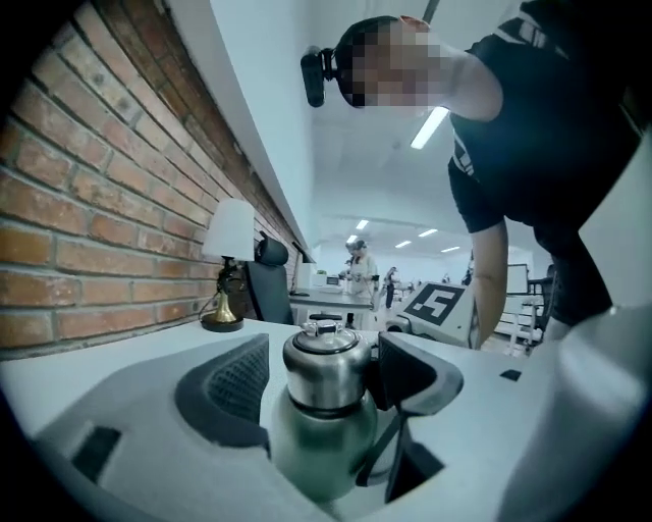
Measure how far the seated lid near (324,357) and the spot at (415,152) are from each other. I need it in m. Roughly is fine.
3.1m
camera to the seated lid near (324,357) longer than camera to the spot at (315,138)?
no
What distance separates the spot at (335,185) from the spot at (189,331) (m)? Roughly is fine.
3.0m
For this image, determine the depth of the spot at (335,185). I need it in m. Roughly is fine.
2.8m
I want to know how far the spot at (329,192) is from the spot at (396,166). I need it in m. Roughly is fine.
1.4m
